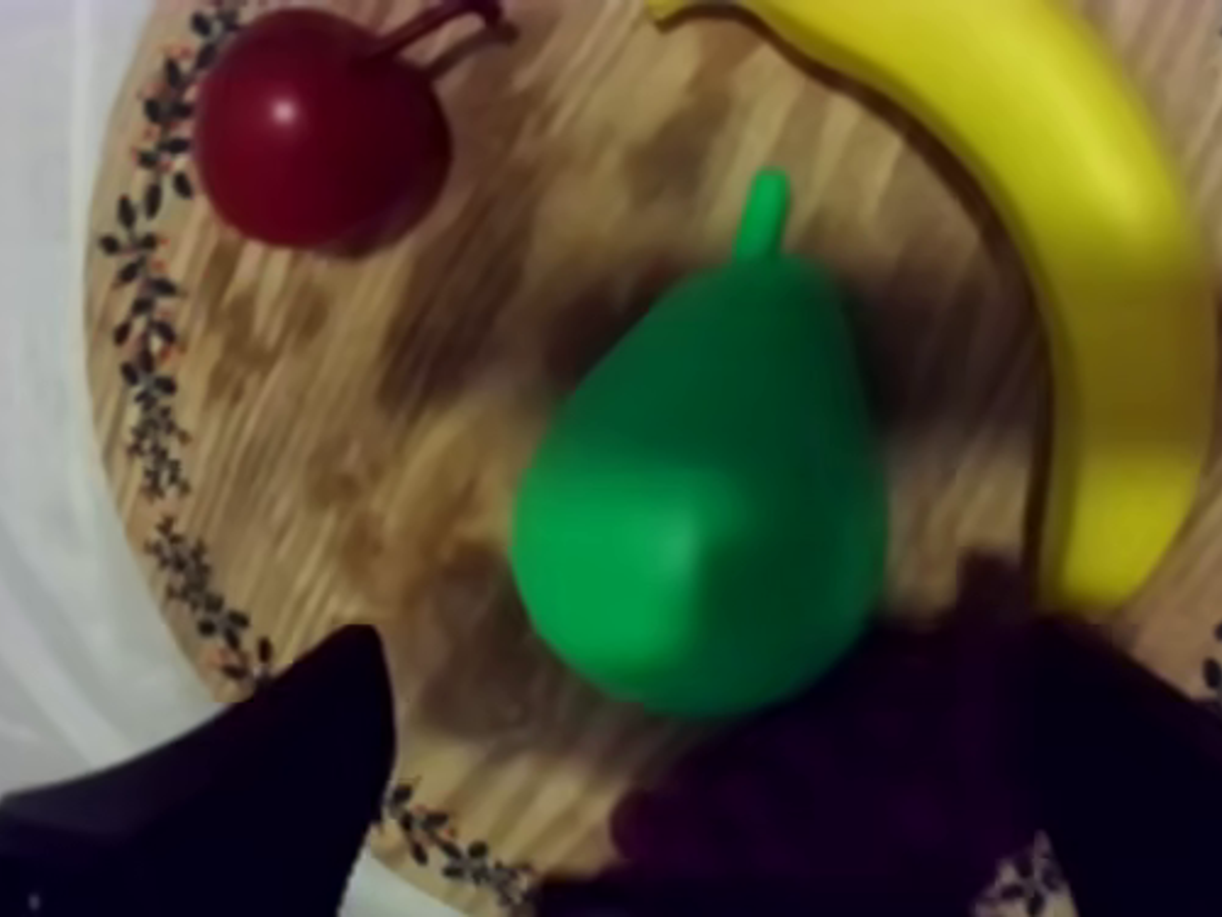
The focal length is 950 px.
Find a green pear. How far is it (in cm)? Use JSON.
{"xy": [706, 501], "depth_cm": 14.7}
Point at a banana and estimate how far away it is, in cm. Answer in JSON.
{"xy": [1106, 293], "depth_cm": 14.7}
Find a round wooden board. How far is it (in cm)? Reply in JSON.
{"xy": [303, 440], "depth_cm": 22.6}
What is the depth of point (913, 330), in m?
0.190
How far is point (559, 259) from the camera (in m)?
0.202
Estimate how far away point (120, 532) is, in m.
0.256
